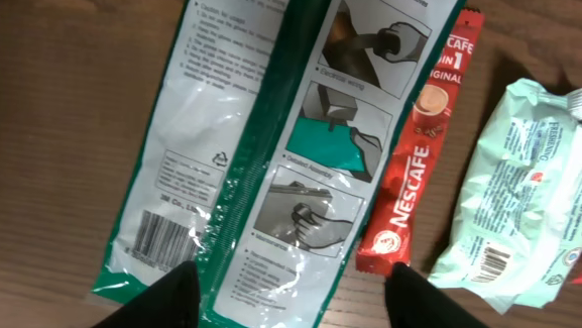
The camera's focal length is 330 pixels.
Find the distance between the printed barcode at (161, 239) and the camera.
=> It's 19 cm away.
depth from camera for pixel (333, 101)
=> Its depth is about 17 cm.
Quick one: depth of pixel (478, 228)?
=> The depth is 18 cm.
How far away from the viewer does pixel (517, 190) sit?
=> Looks like 18 cm.
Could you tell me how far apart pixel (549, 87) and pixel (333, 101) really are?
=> Straight line: 13 cm.
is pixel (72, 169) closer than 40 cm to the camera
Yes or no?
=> Yes
